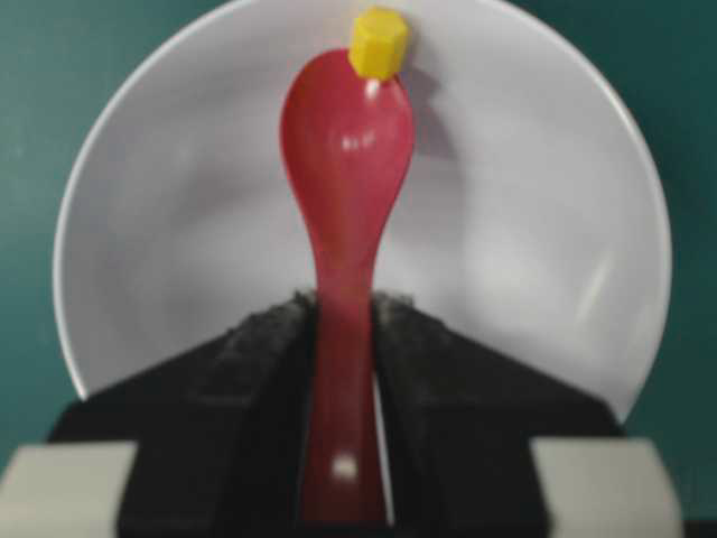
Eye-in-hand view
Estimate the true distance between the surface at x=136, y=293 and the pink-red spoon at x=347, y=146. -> about 78mm
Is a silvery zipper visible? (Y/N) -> N
